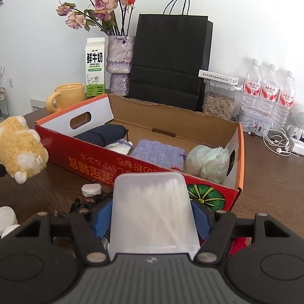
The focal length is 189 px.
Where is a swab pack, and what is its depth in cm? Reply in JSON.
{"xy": [152, 207], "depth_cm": 11.7}
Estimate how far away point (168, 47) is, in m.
0.531
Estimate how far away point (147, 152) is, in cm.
34.1
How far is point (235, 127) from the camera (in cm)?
36.2
